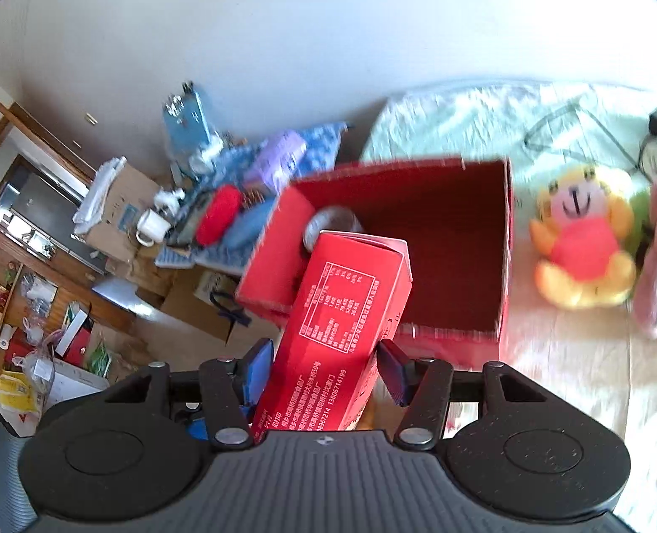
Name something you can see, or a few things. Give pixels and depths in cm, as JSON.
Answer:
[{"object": "blue case", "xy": [247, 229], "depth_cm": 65.0}, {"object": "yellow-orange plush toy", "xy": [584, 244], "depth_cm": 24.9}, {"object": "white mug", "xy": [152, 227], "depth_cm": 90.9}, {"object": "purple pack", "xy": [276, 162], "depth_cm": 66.4}, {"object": "open red box", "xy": [506, 248], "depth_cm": 23.4}, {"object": "red oval case", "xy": [218, 216], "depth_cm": 69.3}]

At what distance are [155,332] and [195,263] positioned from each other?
1745 mm

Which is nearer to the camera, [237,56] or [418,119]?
[418,119]

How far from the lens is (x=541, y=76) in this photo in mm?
437

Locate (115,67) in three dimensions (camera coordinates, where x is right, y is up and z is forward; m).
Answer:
(-0.816, 0.767, 0.809)

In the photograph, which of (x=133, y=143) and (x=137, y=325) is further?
(x=137, y=325)

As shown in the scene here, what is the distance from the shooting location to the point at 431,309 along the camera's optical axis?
378 mm

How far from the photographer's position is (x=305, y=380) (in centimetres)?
12.2

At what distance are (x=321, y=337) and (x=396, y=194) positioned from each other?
12.19 inches

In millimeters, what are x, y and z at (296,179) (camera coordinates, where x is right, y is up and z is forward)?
(-45, 123, 433)

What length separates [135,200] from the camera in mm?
1098

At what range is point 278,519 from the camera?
0.119 ft

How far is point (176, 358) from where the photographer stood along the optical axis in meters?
1.815

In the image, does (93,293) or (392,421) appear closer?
(392,421)

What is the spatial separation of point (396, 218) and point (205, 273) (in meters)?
1.204

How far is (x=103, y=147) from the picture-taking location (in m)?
1.471

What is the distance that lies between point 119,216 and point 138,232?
9.77 inches

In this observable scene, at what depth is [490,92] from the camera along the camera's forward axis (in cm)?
50.3
